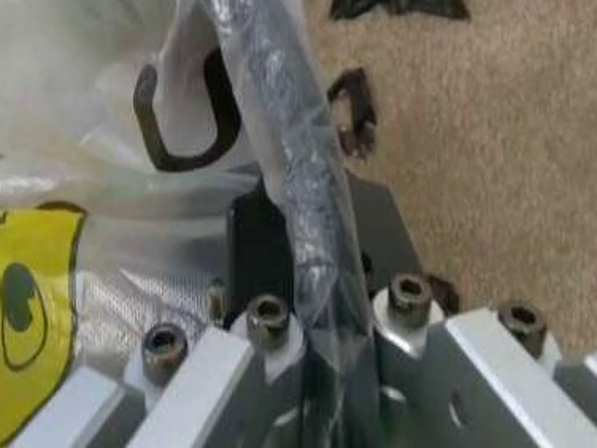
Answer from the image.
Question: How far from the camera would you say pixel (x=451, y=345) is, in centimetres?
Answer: 8.3 cm.

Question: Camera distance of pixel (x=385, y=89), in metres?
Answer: 0.469 m.

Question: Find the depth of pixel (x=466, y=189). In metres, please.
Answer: 0.420 m.

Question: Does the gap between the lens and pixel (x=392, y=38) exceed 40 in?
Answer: No.

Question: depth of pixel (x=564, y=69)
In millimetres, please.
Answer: 425 mm.

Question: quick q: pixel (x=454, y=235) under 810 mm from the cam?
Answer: Yes.

